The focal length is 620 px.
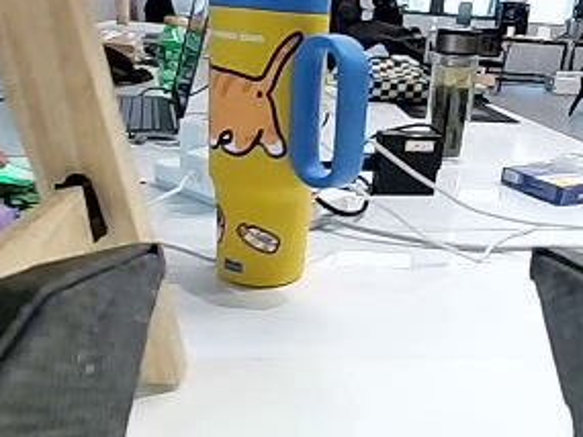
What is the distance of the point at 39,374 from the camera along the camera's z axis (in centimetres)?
6.8

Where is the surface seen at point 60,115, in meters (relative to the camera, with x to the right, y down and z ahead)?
(-0.087, -0.039, 0.241)

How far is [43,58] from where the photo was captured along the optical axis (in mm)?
234

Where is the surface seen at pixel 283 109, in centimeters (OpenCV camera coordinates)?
(-0.5, -7.3, 41.6)

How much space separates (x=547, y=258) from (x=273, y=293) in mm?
369

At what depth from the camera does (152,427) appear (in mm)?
301

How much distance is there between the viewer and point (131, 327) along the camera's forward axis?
3.63 inches

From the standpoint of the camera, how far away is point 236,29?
15.94 inches

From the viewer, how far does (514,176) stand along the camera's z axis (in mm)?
765

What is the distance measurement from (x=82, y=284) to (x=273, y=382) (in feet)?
0.901

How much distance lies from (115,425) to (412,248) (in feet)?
1.571

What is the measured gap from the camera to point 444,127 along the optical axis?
34.39 inches

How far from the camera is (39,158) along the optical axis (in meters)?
0.250

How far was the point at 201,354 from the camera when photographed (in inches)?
14.42

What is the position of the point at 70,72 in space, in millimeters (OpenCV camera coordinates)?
(-80, -53, 233)

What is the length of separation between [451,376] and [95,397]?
0.303m

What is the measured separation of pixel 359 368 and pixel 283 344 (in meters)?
0.051
